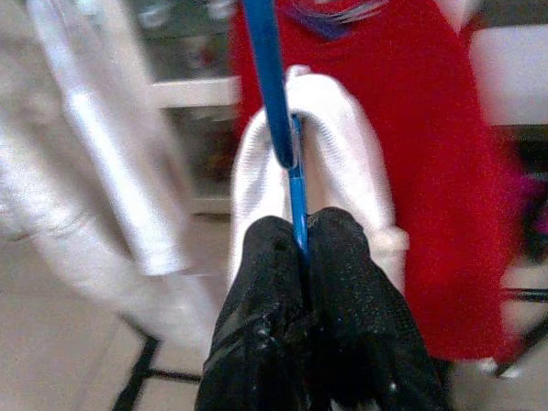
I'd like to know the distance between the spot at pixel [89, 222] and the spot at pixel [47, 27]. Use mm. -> 156 mm
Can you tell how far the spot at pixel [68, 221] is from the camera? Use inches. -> 12.4 in
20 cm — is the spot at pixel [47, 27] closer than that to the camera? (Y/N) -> N
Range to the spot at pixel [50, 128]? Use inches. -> 12.7 in
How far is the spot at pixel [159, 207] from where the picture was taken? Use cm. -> 32.2 cm
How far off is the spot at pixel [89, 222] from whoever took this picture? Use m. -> 0.327 m
